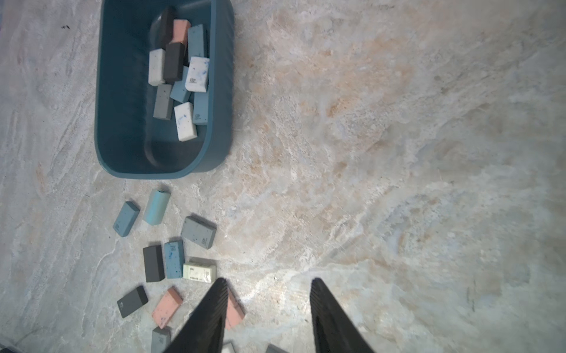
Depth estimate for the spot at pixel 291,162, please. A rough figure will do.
Roughly 23 cm.

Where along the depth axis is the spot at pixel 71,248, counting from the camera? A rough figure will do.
Roughly 34 cm.

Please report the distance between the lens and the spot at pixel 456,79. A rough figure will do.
Roughly 19 cm.

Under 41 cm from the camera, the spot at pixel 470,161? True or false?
True.

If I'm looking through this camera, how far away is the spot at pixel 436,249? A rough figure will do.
Roughly 19 cm.

